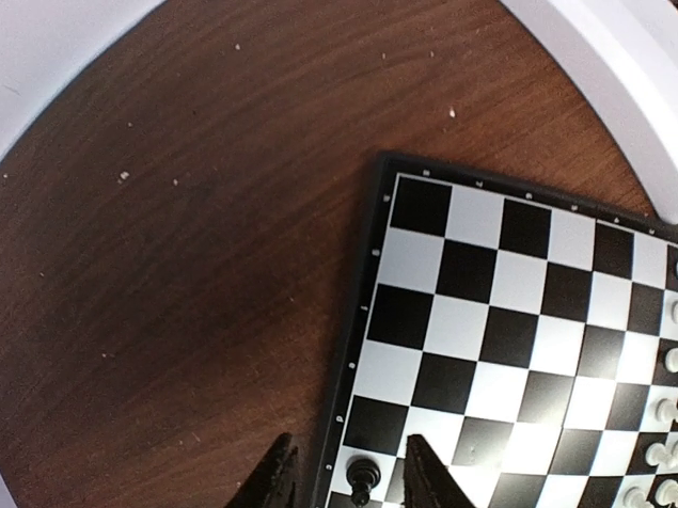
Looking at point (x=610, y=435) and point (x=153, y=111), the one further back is point (x=153, y=111).
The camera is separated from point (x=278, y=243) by 22cm.
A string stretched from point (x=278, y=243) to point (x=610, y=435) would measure 25cm.
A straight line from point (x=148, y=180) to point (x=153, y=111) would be 6cm long.
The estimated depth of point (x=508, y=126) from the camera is 22cm.
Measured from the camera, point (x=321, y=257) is 22cm away.
